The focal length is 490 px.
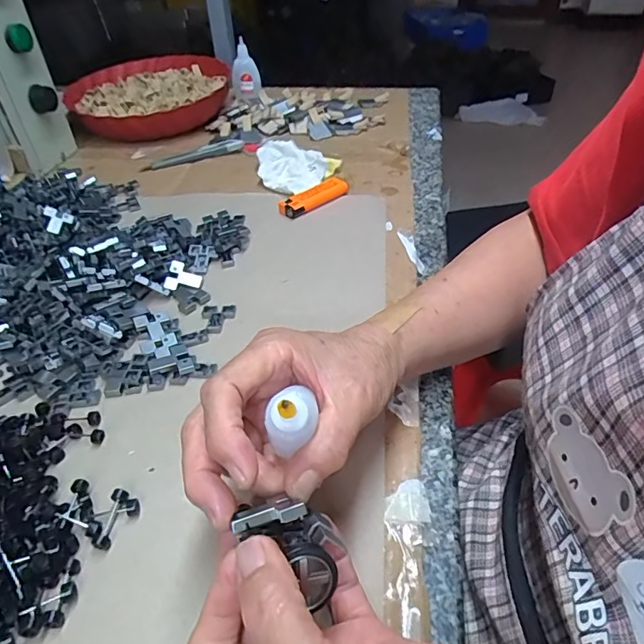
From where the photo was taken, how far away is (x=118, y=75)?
765 mm

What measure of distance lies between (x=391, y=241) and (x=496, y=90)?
2.456 metres

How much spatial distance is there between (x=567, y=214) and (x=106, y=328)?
1.098 feet

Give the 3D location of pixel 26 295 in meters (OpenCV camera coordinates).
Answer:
(-0.241, -0.022, 0.402)

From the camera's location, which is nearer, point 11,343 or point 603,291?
point 603,291

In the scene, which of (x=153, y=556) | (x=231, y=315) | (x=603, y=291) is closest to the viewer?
(x=603, y=291)

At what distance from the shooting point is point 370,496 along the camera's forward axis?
0.929 feet

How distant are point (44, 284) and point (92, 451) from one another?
0.569 feet

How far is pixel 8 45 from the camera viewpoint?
54.7cm

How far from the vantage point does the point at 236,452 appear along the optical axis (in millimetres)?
201

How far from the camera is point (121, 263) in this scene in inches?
16.74

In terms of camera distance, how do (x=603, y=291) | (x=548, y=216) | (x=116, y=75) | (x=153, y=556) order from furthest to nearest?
(x=116, y=75)
(x=548, y=216)
(x=153, y=556)
(x=603, y=291)

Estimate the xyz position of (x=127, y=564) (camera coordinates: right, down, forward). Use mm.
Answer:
(-102, 127, 257)

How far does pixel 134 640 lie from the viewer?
0.231m

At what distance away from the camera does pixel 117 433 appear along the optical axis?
0.317 m

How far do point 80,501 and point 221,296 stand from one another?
0.195 metres

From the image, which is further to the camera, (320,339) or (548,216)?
(548,216)

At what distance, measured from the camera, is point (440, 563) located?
26.0 centimetres

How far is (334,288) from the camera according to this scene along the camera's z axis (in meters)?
0.436

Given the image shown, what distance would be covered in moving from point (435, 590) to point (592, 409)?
0.125 meters

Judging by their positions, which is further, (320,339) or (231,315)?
(231,315)

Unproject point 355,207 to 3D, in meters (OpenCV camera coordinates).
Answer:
(0.035, -0.122, 0.524)

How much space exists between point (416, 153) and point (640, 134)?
439 mm
